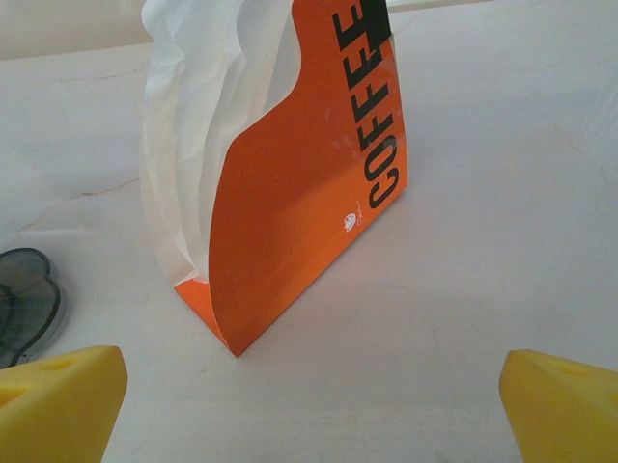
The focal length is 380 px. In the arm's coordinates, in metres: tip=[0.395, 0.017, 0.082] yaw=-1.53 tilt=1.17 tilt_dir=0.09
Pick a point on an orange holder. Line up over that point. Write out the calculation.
Orange holder: at (298, 212)
Spot straight below the gripper: (335, 433)
Error right in the picture ≈ -0.008 m
Error up in the picture ≈ 0.072 m
Picture right, in the arm's axes = (cos(yaw), sin(yaw)) = (cos(-1.53), sin(-1.53)) = (0.041, -0.999)
Picture up, in the arm's axes = (-sin(yaw), cos(yaw)) = (0.999, 0.041)
Move = error right × picture right + error up × picture up = -0.008 × (0.041, -0.999) + 0.072 × (0.999, 0.041) = (0.072, 0.011) m
Target = tip + move = (0.395, 0.017) + (0.072, 0.011) = (0.467, 0.028) m
Distance to move = √(0.072² + 0.011²) = 0.073 m
Lined up already (within 0.02 m)? 0.073 ≥ 0.02, so no
